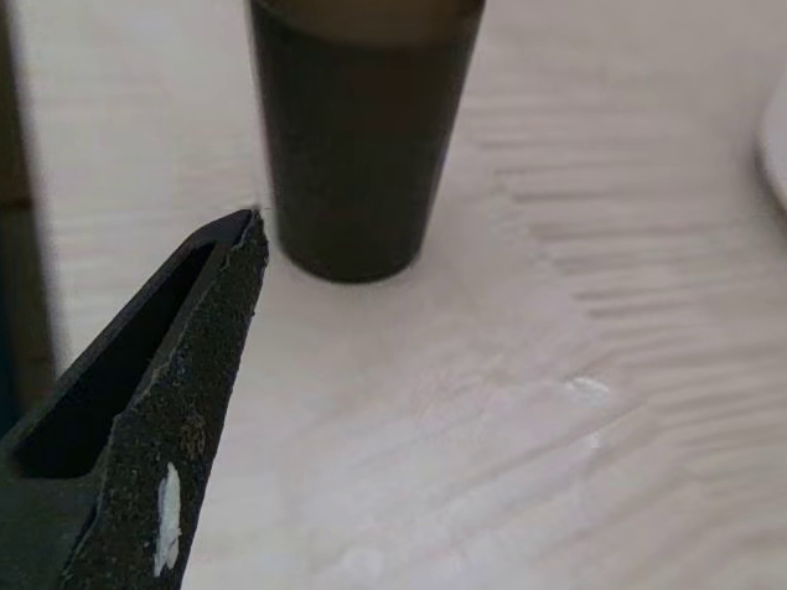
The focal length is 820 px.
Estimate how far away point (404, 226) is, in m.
0.301
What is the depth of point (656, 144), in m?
0.418
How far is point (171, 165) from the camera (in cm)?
34.2
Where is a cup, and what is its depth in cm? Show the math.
Position in the image: (364, 99)
Edge pixels: (260, 104), (459, 104)
Apparent size = 459 − 260 = 199 px
True size ≈ 6.5 cm
Distance from the camera = focal length × true size / apparent size = 820 × 6.5 / 199 = 26.8 cm
